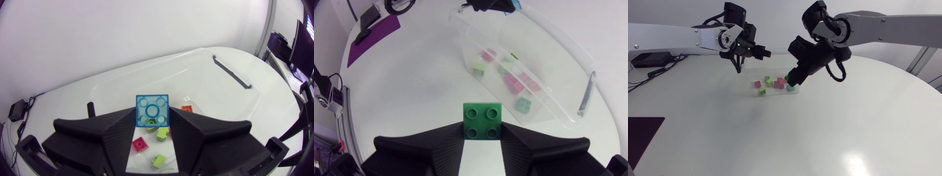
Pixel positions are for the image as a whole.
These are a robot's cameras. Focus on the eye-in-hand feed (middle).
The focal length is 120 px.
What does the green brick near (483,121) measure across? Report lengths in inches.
1.2 in.

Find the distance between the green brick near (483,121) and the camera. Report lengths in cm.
9.8 cm.

